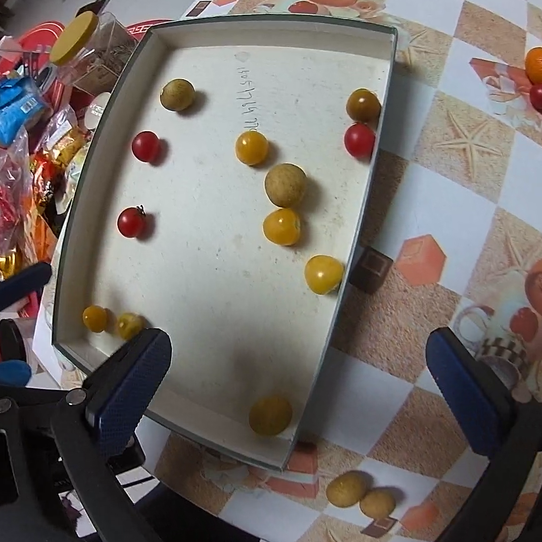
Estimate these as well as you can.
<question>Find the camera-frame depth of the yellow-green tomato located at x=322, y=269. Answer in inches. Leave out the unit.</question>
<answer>6.3</answer>
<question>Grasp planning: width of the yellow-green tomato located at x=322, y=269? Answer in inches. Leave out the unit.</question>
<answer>0.8</answer>
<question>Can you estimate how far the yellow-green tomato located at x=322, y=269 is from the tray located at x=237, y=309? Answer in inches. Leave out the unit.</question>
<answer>2.6</answer>
